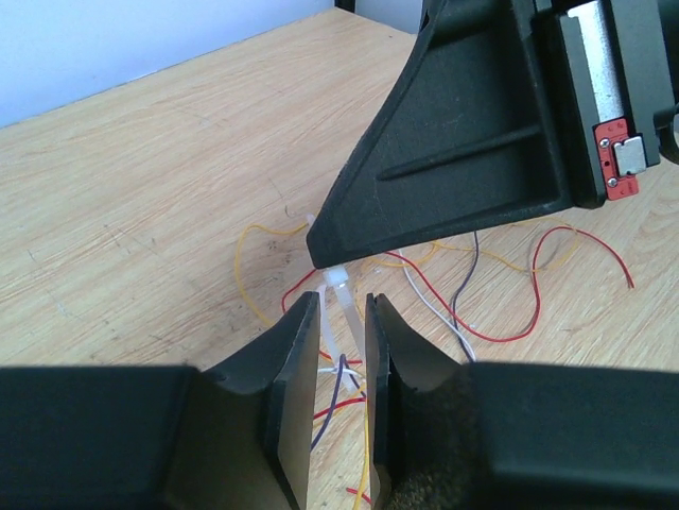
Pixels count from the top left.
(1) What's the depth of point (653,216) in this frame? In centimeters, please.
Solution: ~39.0 cm
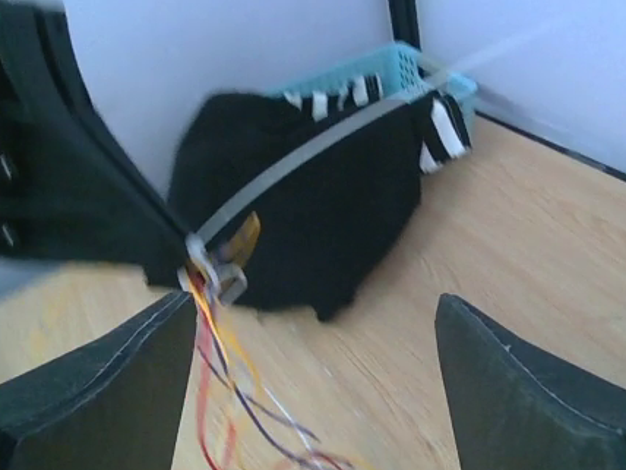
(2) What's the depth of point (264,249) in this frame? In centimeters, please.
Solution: ~60.2 cm
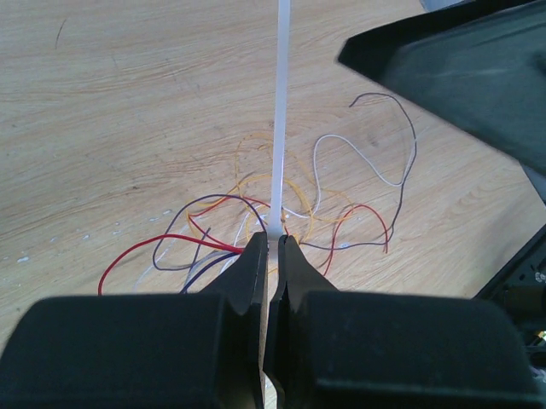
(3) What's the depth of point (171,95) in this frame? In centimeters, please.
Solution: ~39.5 cm
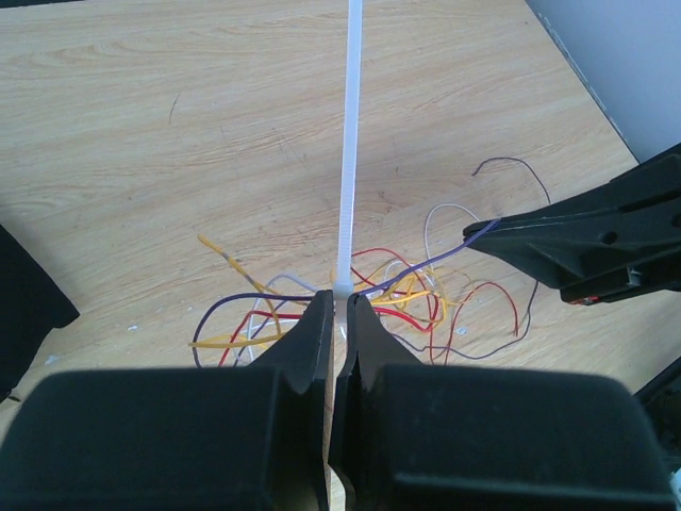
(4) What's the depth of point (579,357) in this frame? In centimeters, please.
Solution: ~50.8 cm
